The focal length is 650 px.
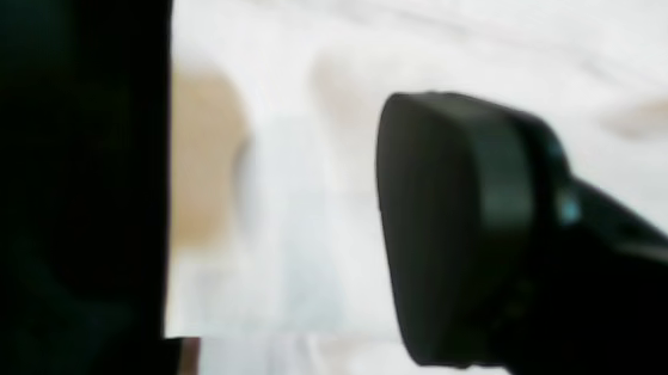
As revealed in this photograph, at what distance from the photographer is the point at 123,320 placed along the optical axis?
16.5 centimetres

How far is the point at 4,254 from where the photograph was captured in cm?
15.4

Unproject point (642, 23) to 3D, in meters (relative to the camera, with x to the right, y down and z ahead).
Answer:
(0.068, -0.038, 0.164)

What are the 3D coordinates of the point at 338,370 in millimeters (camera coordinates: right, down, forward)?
(0, 46, 169)

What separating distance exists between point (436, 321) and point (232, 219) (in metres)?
0.07

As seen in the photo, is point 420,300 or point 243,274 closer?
point 420,300

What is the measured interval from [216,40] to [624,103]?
98mm

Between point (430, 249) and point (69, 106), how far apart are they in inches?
3.94

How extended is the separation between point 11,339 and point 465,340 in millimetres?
129

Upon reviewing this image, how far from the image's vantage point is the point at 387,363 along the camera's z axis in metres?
0.17

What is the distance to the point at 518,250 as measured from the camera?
0.07 meters

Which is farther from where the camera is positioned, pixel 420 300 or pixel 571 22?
pixel 571 22

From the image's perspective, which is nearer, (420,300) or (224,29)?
(420,300)

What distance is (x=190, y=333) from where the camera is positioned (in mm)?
145

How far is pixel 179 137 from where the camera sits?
0.14 metres

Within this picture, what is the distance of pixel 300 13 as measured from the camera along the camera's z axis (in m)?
0.14

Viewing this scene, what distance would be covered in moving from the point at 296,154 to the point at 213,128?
0.067 feet

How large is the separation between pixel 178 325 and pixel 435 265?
0.259 feet

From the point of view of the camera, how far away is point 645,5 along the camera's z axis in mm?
163

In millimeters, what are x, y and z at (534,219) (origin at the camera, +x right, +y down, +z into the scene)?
(20, 3, 73)

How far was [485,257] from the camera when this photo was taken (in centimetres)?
7.4
